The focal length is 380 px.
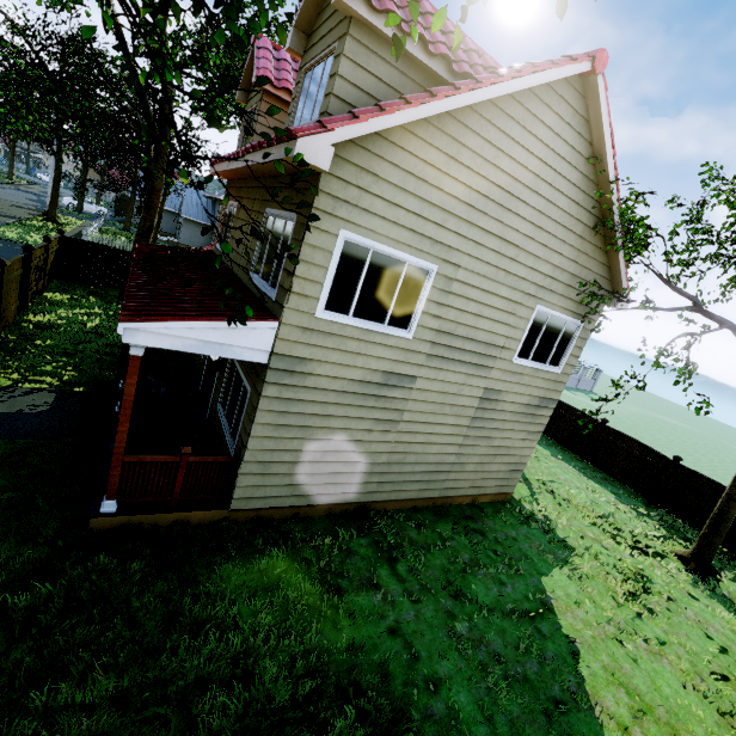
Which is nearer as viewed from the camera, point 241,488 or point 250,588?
point 250,588

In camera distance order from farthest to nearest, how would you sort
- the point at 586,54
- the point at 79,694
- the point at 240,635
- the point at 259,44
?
the point at 259,44
the point at 586,54
the point at 240,635
the point at 79,694

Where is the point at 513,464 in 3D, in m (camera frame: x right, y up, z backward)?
(4.01, -2.66, -10.51)

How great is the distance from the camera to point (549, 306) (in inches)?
341

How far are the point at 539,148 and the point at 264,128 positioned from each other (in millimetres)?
6555

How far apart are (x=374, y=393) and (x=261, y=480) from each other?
8.46 feet

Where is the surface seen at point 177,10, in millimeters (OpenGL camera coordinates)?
(-1968, 3696, -3968)

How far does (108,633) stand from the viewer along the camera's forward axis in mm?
4350

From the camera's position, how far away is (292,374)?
249 inches

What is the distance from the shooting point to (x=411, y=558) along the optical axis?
24.8ft

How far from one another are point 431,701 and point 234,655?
8.77 feet

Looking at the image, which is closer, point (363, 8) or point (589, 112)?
point (363, 8)

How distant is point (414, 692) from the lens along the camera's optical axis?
16.7ft

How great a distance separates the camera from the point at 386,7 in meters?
5.09

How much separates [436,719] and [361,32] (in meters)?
9.22

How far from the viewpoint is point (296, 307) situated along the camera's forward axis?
592cm

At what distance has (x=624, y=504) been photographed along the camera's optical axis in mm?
13691

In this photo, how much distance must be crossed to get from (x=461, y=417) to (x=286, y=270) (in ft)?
16.9

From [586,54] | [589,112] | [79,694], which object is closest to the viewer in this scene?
[79,694]

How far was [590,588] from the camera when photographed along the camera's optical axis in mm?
8356

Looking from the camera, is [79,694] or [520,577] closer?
[79,694]

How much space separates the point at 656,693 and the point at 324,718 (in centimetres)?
583

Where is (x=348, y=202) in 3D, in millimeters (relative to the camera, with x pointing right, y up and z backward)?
(-290, 2452, -5670)
